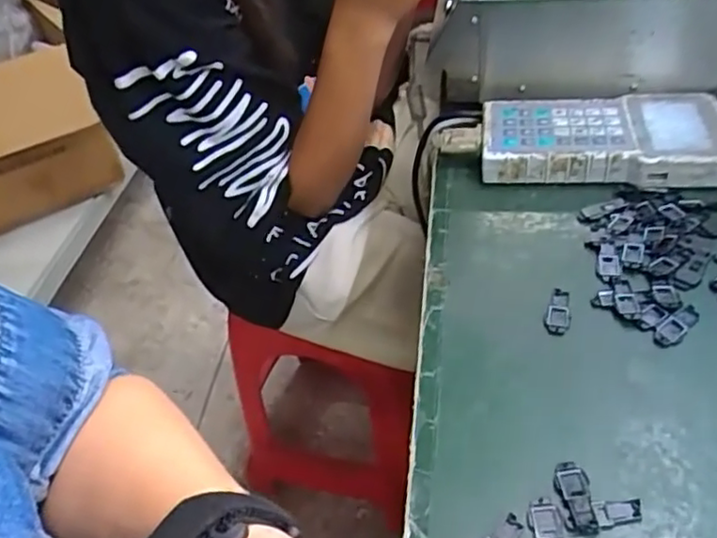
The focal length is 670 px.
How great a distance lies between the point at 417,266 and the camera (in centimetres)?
77.6

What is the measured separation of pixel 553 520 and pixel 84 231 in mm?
1372

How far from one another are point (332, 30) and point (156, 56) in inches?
6.17

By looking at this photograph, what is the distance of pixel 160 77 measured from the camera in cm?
61.2

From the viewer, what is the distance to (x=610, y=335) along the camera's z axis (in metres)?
0.428

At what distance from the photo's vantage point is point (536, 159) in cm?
53.7

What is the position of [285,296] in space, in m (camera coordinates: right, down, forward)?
(-0.085, 0.032, 0.782)

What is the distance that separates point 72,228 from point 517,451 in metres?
1.347

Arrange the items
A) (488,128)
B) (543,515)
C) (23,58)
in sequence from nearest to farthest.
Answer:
1. (543,515)
2. (488,128)
3. (23,58)

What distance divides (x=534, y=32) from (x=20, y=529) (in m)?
0.540

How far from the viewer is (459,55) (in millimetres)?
629

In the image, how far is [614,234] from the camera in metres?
0.488

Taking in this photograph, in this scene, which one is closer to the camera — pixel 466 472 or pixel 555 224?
pixel 466 472

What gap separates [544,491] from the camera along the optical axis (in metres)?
0.351

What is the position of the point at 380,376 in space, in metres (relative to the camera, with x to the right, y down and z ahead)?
(0.027, 0.133, 0.825)

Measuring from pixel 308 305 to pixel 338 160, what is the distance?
16.7cm

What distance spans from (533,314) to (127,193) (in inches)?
55.36

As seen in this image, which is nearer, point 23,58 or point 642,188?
point 642,188

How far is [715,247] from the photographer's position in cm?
47.3

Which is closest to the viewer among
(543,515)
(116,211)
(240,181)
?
(543,515)

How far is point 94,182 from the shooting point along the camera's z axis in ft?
4.690

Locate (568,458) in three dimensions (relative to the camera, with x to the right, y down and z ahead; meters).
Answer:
(0.117, 0.105, 0.364)

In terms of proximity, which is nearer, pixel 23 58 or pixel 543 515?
pixel 543 515
